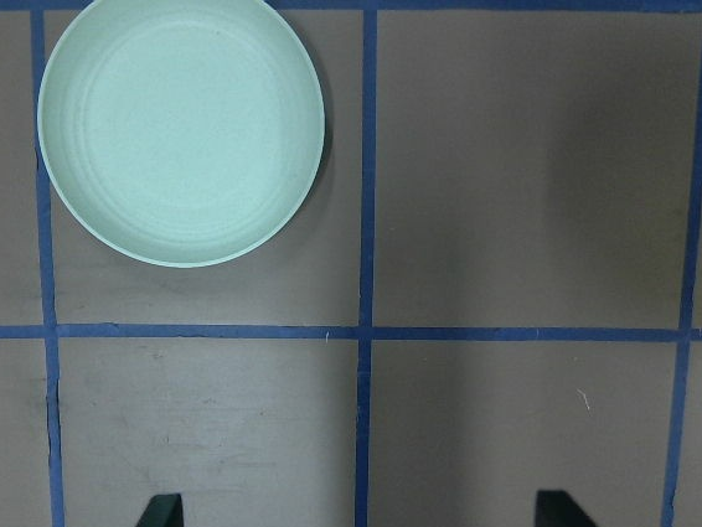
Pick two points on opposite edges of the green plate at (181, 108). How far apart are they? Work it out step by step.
Actual size ≈ 20.0 cm
Edge pixels: (39, 133), (323, 133)
Size in the image = 323 - 39 = 284 px
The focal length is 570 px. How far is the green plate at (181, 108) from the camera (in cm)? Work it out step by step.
Distance = focal length × actual size / size in the image = 570 × 20.0 / 284 = 40.1 cm
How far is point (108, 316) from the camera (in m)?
0.442
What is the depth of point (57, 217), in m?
0.434
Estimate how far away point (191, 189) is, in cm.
42.7
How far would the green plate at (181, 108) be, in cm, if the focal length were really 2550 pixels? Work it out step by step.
Distance = focal length × actual size / size in the image = 2550 × 20.0 / 284 = 179.6 cm
